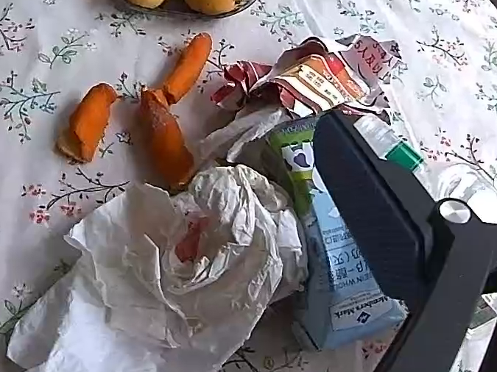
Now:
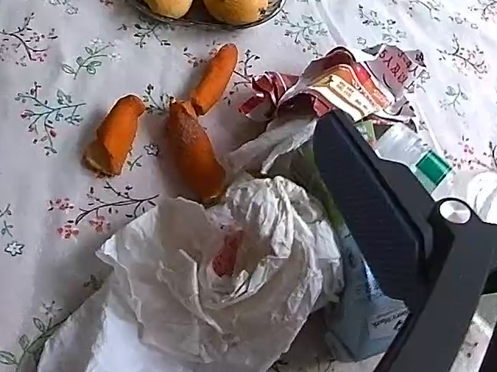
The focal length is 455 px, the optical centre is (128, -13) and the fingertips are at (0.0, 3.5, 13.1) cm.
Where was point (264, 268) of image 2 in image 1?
[225, 255]
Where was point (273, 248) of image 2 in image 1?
[234, 235]
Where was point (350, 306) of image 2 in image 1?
[314, 295]
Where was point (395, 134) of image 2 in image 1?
[365, 125]
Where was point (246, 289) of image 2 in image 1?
[206, 275]
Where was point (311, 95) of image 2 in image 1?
[279, 84]
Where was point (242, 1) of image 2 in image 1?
out of view
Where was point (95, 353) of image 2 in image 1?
[61, 335]
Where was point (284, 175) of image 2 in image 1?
[249, 164]
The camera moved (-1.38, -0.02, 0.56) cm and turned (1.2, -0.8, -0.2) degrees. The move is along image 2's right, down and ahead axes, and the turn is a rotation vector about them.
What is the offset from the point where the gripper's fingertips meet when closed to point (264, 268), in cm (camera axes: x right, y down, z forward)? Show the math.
Same point in image 1: (225, 255)
Lens distortion: too large to triangulate
Estimated depth ~ 15.8 cm
Right of the camera ~ 5.7 cm
Down from the camera ~ 11.8 cm
Offset = (right, down, depth) - fingertips = (5.7, 11.8, 15.8) - (0.0, 3.5, 13.1) = (5.7, 8.3, 2.7) cm
Would closing now pinch that exact spot? no
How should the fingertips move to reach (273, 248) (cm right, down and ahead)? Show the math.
Same point in image 1: (234, 235)
Lens distortion: too large to triangulate
Estimated depth ~ 16.1 cm
Right of the camera ~ 6.1 cm
Down from the camera ~ 10.9 cm
Offset = (right, down, depth) - fingertips = (6.1, 10.9, 16.1) - (0.0, 3.5, 13.1) = (6.1, 7.4, 3.0) cm
Would closing now pinch that exact spot? no
